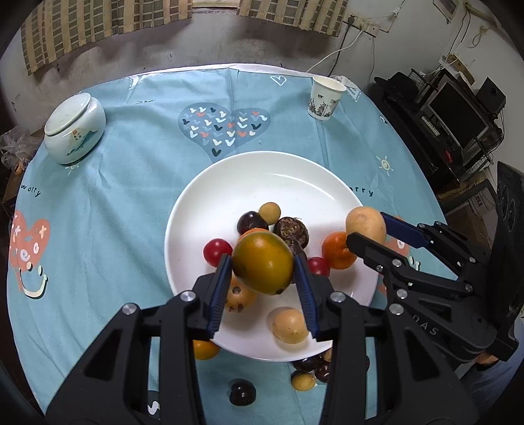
1. Which has the larger distance to the camera, the green-orange fruit at pixel (262, 264) or the white plate at pixel (262, 177)?
white plate
2. How broad is the green-orange fruit at pixel (262, 264) (metres)? Number only.
0.038
3. Give the 3D distance separating the white plate at pixel (262, 177) and the green-orange fruit at pixel (262, 264). (in metres) Number only.
0.177
